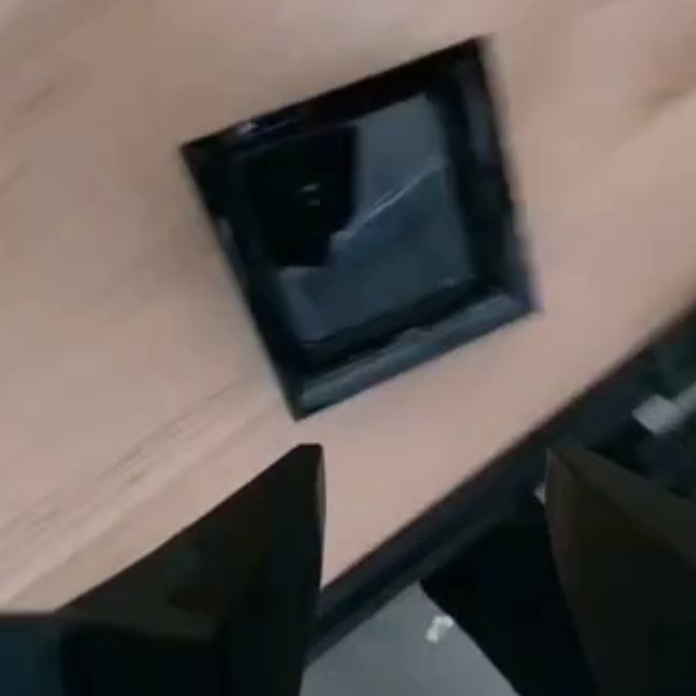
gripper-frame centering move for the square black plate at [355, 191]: 0.6 inches to the left, 1.5 inches up.
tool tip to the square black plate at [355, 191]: 2.4 inches.
